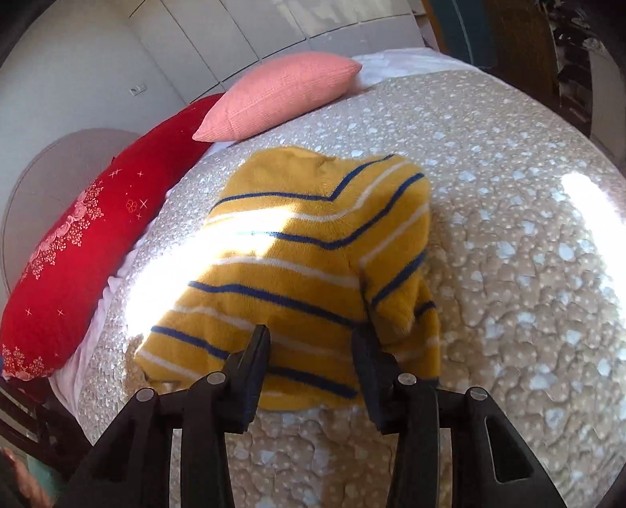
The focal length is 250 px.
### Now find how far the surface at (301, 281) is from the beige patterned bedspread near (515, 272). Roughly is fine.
Roughly 6 in in a straight line.

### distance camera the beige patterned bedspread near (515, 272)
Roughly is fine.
Looks like 5 in.

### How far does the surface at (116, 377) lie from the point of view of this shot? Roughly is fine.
Maybe 9 in.

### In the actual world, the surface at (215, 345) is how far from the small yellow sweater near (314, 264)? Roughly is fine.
They're about 3 in apart.

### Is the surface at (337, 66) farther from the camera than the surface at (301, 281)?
yes

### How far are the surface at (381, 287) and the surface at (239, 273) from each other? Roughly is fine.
That's roughly 3 in.

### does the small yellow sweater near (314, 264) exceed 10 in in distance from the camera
no

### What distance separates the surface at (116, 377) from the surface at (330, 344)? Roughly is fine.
About 13 in apart.

